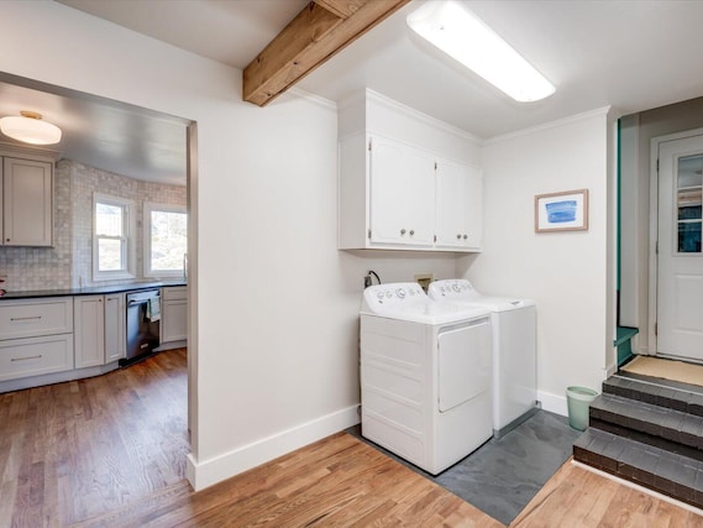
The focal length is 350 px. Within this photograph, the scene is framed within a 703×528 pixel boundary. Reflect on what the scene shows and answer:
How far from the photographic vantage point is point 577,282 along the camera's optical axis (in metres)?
2.76

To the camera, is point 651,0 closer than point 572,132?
Yes

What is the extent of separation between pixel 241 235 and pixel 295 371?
3.25 ft

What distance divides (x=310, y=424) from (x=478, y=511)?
1186 mm

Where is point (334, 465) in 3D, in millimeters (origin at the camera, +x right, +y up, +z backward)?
(-104, -1257, -2214)

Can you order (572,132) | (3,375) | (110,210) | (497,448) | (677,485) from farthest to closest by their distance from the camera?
(110,210) > (3,375) > (572,132) > (497,448) > (677,485)

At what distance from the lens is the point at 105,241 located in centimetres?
488

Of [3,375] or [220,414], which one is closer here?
[220,414]

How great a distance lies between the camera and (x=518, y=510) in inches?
70.0

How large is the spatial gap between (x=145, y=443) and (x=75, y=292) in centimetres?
227

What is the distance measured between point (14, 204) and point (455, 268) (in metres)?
4.70

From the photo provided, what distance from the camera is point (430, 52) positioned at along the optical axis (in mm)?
1936

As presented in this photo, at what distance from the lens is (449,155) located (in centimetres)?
302

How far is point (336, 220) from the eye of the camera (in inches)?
104

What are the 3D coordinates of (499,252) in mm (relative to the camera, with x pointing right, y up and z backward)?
(1408, 106, -3290)

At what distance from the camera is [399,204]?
260cm

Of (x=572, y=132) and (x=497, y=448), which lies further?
(x=572, y=132)

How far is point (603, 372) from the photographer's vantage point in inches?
103

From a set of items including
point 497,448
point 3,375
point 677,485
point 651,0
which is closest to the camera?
point 651,0

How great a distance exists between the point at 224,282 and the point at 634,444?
274cm

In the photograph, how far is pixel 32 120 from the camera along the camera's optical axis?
9.13 ft

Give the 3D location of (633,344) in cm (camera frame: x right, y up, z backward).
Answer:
(263, -75, -319)

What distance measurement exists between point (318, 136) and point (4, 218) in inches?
143
